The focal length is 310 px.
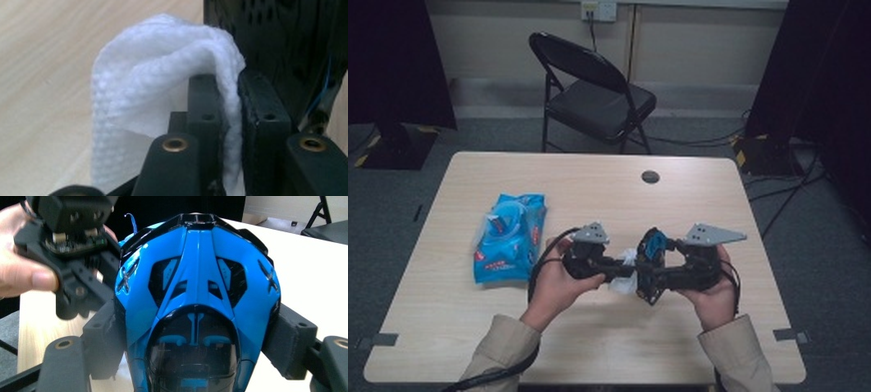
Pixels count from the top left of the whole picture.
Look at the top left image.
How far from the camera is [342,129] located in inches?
9.80

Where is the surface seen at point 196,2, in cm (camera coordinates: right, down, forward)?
(2.3, -9.6, 30.5)

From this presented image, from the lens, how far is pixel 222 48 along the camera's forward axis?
0.096 meters

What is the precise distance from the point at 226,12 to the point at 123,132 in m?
0.064

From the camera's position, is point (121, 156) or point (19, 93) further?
point (19, 93)

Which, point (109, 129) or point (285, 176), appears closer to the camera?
point (285, 176)

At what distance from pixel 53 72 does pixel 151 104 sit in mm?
136

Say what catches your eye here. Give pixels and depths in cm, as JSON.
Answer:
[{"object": "white wipe", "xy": [136, 98], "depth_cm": 10.8}]

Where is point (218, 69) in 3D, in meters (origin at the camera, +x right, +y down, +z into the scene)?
(0.014, -0.009, 0.096)

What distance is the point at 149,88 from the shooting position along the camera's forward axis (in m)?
0.105

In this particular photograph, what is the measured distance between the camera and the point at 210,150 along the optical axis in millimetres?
80

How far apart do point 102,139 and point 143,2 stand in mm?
194

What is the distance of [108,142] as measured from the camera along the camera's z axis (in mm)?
125

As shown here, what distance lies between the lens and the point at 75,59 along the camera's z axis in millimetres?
233

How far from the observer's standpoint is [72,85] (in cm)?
21.9

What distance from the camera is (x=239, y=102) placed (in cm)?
9.4

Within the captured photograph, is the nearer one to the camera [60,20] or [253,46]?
[253,46]

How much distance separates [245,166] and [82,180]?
12.4 centimetres
